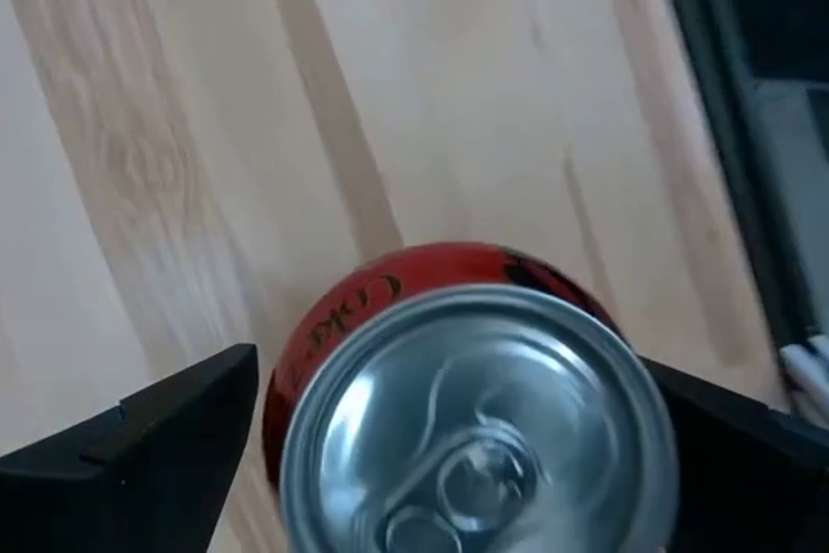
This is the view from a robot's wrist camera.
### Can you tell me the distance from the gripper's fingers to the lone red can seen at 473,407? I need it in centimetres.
Estimated at 3.6 centimetres.

